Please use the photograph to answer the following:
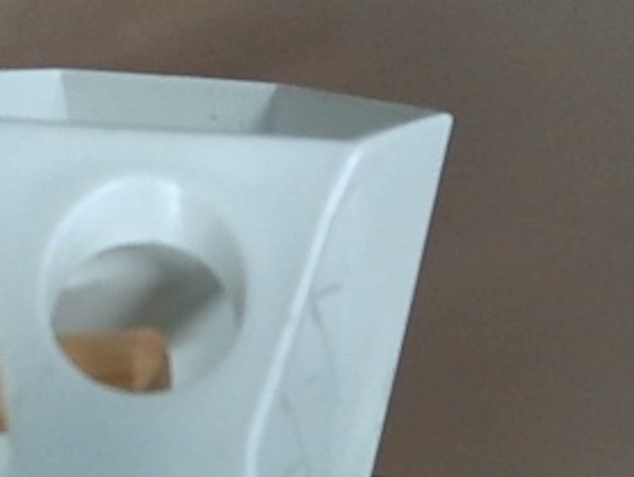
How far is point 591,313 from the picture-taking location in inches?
16.84

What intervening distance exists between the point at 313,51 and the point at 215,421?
11.15 inches

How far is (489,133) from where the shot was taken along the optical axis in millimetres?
397

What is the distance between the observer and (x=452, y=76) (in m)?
0.387

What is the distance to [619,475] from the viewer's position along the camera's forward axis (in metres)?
0.450

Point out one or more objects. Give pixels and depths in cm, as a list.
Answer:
- cup [194, 411]: 10.3 cm

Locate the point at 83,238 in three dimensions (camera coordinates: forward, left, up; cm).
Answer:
(9.6, 2.6, 0.0)

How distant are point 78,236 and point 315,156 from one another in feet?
0.091

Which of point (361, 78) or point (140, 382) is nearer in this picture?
point (140, 382)

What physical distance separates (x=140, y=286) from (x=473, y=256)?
1.033 feet

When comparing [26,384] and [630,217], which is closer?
[26,384]

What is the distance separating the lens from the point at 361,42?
37.3 cm

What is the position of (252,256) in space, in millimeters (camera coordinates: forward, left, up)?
(100, 8, -2)

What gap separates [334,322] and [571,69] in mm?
320

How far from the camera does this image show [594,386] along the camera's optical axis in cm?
43.6

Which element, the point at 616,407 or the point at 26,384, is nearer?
the point at 26,384

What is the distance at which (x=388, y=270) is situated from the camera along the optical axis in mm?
118

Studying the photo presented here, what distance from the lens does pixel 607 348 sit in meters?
0.434
